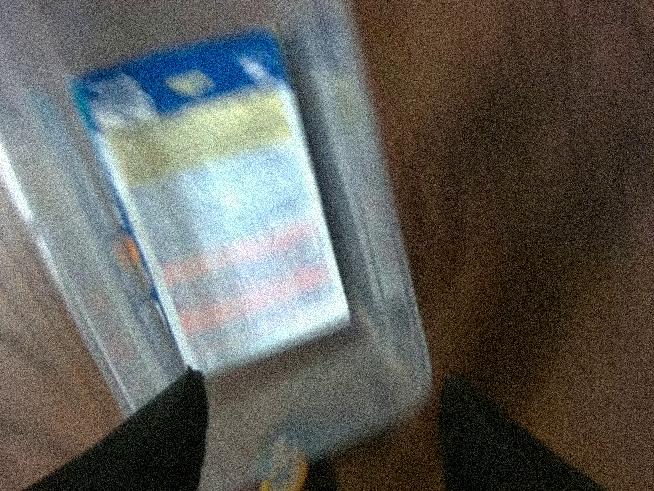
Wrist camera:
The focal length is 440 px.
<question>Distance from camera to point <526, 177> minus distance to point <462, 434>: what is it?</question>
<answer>24.1 cm</answer>
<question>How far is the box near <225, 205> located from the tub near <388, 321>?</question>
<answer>14.8 cm</answer>
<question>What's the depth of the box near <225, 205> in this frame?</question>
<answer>23.5 cm</answer>
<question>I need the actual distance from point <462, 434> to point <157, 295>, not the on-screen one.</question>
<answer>19.7 cm</answer>
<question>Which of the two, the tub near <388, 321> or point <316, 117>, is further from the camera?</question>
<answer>The tub near <388, 321></answer>
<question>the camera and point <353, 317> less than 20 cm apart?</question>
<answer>No</answer>
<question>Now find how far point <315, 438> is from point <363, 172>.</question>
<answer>19.4 cm</answer>
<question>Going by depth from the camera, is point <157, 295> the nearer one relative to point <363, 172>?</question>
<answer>Yes</answer>
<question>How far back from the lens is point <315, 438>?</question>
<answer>32.2 cm</answer>
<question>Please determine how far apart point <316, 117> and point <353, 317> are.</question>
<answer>13.5 cm</answer>
